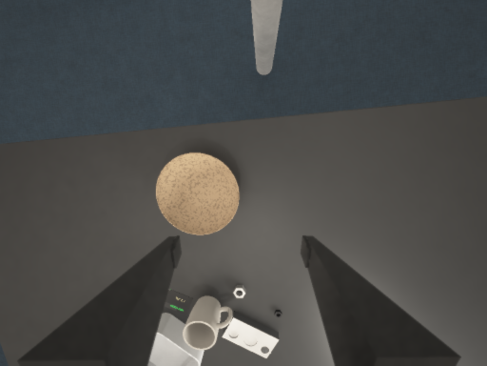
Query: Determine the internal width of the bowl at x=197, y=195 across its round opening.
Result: 17.3 centimeters
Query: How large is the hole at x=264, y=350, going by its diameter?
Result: 2.1 centimeters
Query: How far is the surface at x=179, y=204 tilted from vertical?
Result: 56 degrees
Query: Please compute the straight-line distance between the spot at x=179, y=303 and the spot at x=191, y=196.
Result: 28.7 centimeters
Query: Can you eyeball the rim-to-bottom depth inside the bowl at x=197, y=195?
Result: 4.5 centimeters
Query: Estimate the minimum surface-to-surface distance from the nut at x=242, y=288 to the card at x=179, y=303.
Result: 11.0 centimeters
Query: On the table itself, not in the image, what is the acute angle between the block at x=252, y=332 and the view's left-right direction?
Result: 26 degrees
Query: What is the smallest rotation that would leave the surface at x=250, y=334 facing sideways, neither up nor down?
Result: 84 degrees
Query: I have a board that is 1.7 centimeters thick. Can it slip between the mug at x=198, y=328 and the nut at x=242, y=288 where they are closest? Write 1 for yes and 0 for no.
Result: 1
